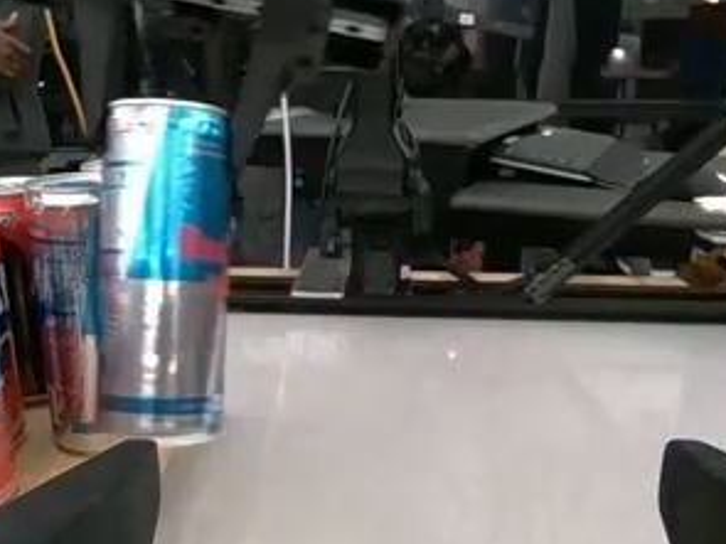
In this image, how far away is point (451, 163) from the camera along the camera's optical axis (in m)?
1.066

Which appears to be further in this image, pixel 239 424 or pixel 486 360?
pixel 486 360

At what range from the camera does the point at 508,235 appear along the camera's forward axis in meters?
1.029

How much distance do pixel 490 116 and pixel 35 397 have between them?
0.992 metres

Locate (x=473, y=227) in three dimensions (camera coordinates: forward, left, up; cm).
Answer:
(104.0, -14.2, 5.5)

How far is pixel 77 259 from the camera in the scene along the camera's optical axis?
0.367 m

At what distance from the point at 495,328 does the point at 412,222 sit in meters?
0.127

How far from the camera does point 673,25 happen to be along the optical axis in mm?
3452

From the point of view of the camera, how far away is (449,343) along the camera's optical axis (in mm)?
682

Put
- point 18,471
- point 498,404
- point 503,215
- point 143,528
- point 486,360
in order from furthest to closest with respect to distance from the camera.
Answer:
point 503,215 → point 486,360 → point 498,404 → point 18,471 → point 143,528

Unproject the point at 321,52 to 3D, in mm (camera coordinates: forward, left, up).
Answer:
(348, 18, 93)

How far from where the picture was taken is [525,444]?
51.0 cm

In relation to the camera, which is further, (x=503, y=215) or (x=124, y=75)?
(x=503, y=215)

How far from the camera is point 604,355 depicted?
66.5 cm

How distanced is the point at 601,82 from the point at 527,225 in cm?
272.1

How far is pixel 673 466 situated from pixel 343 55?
0.296m

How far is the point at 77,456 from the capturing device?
388 millimetres

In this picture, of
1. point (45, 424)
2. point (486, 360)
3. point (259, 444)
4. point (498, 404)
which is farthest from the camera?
point (486, 360)

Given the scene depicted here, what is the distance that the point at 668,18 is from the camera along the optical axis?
3.448 metres

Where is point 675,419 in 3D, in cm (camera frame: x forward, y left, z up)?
(54.9, -21.5, -10.2)

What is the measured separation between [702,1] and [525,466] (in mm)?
3449

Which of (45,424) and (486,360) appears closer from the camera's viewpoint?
(45,424)

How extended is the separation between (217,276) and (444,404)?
297 mm
